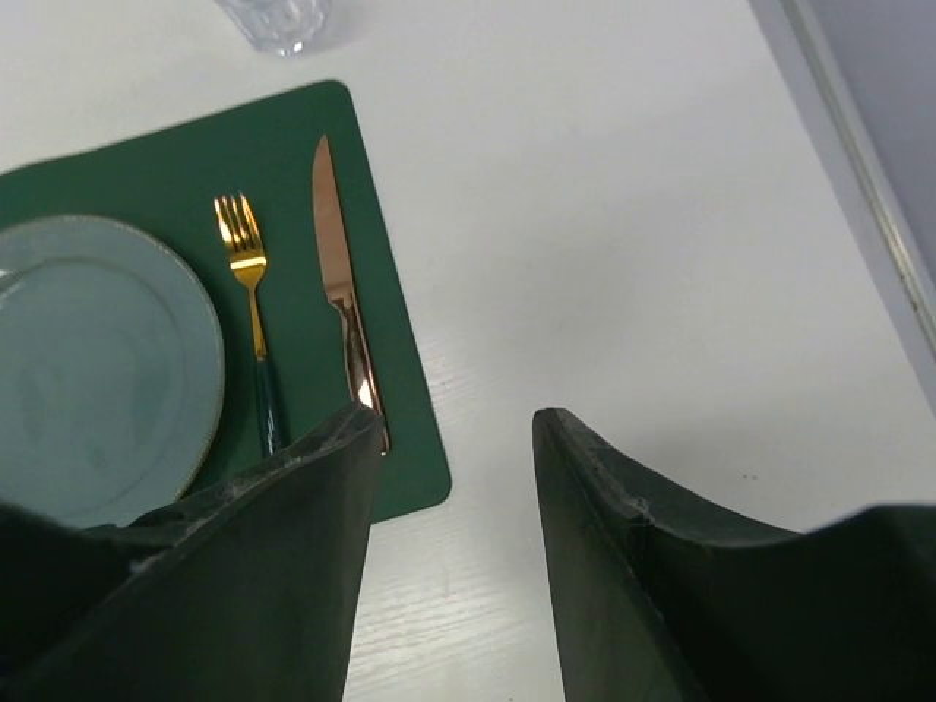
**Determine how far the end effector tips are from the gold fork at (x=239, y=227).**
11.4 inches

**How much approach distance remains between the fingertips and the knife at (x=326, y=205)?**
9.2 inches

**Does the knife at (x=326, y=205) sit on the left-hand side of the gripper in this picture?**
Yep

